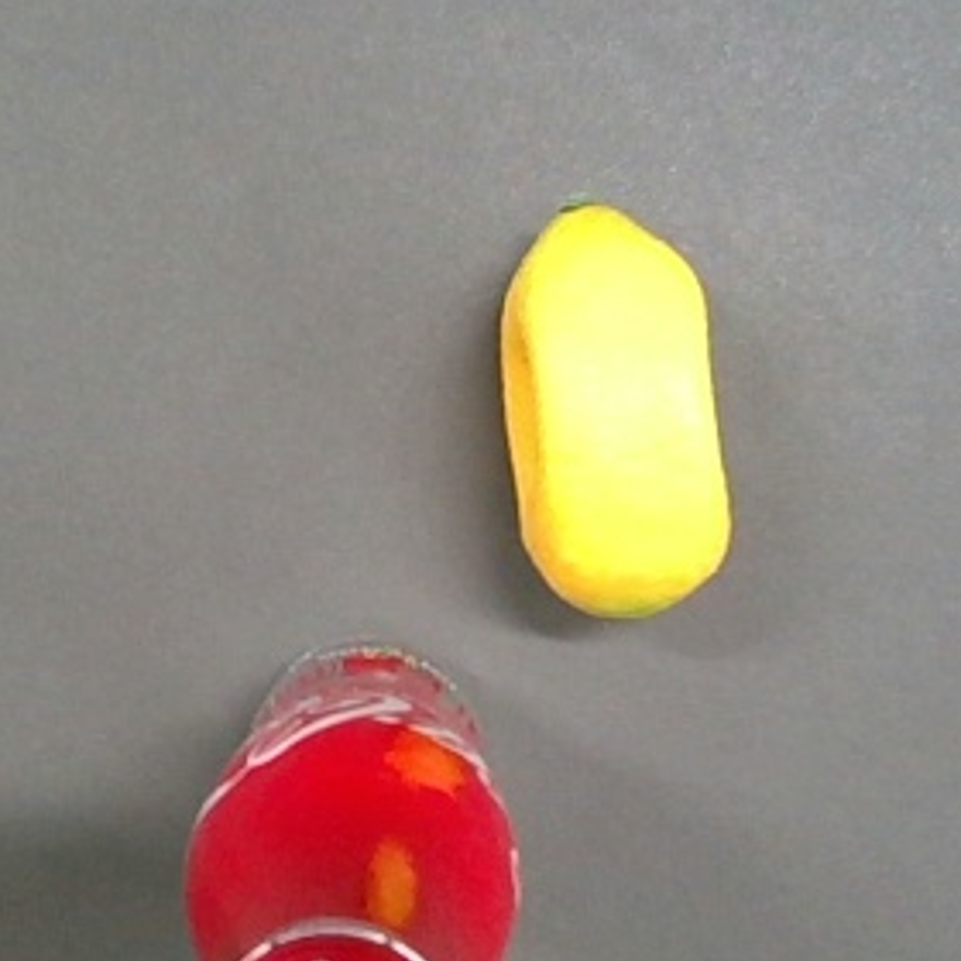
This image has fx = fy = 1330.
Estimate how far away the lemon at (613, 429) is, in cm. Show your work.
Physical size ≈ 8.6 cm
Endpoints: (586, 202), (636, 618)
Apparent size = √((636 − 586)² + (618 − 202)²) = 419 px
Distance = focal length × physical size ÷ apparent size = 1330 × 8.6 ÷ 419 = 27.3 cm
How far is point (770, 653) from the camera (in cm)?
31.0
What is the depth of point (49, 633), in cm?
30.6
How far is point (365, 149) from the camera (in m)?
0.295
